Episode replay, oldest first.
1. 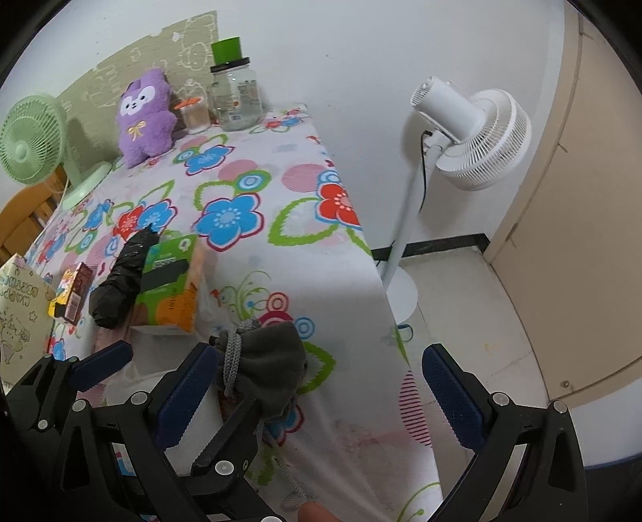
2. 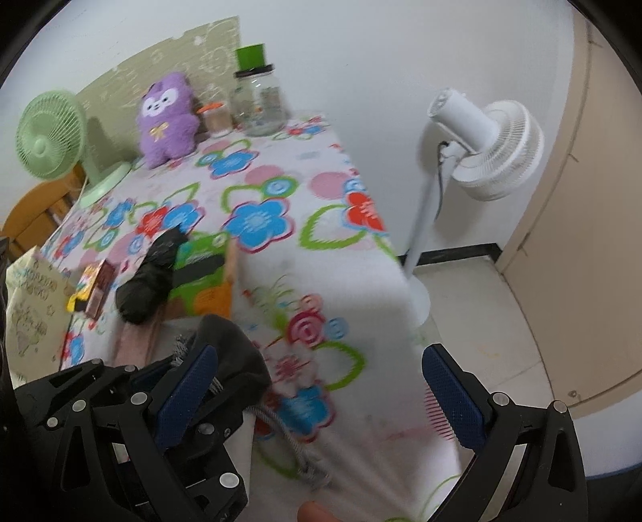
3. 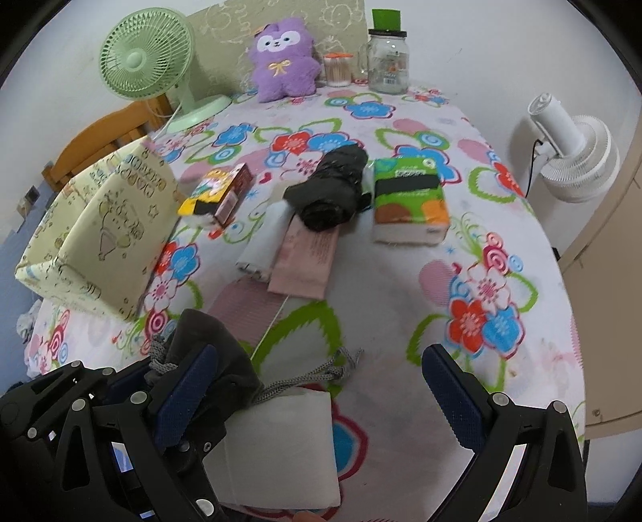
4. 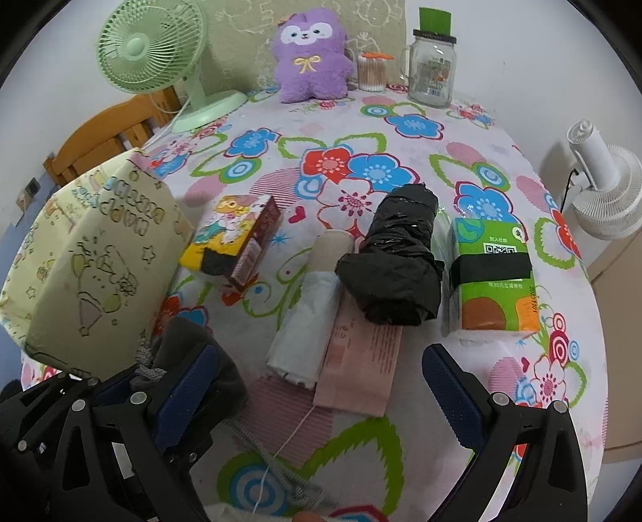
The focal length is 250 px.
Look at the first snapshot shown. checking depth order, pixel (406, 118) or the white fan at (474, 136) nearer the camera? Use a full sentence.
Of pixel (406, 118) and the white fan at (474, 136), the one in front from the camera's view is the white fan at (474, 136).

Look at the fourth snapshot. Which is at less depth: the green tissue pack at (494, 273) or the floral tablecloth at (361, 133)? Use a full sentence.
Between the green tissue pack at (494, 273) and the floral tablecloth at (361, 133), the one closer to the camera is the green tissue pack.

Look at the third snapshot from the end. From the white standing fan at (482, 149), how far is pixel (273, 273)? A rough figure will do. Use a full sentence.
A string stretched from the white standing fan at (482, 149) to pixel (273, 273) would measure 54 cm.

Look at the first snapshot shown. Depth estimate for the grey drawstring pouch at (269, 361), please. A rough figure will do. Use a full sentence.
Measured from the camera, the grey drawstring pouch at (269, 361) is 13 cm away.

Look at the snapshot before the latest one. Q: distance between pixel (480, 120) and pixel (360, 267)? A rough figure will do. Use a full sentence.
The Euclidean distance from pixel (480, 120) to pixel (360, 267) measures 68 cm.

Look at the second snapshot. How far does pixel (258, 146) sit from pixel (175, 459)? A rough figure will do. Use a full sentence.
Going straight from pixel (175, 459) to pixel (258, 146) covers 45 cm.

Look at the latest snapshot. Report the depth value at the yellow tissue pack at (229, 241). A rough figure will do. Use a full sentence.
The scene depth at the yellow tissue pack at (229, 241) is 16 cm.

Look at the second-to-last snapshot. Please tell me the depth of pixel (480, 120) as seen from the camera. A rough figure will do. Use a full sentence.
Seen from the camera, pixel (480, 120) lies at a depth of 49 cm.

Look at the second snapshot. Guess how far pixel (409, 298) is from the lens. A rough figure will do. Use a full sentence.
Pixel (409, 298) appears at a camera distance of 19 cm.

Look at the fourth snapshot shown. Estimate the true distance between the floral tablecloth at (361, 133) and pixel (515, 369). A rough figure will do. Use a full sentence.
The vector from the floral tablecloth at (361, 133) to pixel (515, 369) has a length of 30 cm.

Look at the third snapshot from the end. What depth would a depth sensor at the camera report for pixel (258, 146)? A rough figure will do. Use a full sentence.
Pixel (258, 146) is at a depth of 39 cm.

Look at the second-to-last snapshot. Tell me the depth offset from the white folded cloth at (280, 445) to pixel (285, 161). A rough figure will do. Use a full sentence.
Along the depth axis, pixel (285, 161) lies beyond the white folded cloth at (280, 445) by 15 cm.

